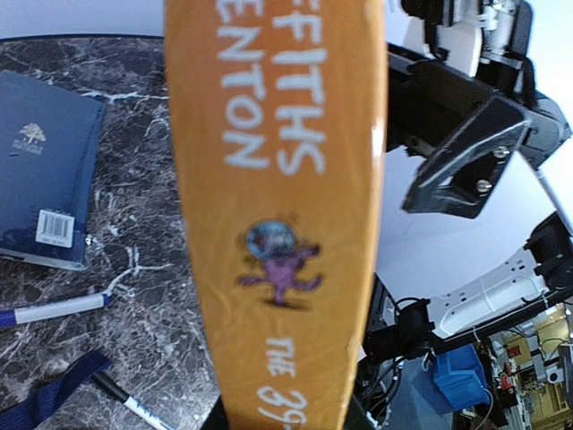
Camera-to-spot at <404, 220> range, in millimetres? 647
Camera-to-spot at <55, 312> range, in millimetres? 207
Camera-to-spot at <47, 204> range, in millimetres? 230
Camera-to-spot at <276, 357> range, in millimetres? 52
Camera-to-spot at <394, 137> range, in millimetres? 181
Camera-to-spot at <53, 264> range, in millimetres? 222
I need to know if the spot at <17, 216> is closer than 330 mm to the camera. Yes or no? Yes
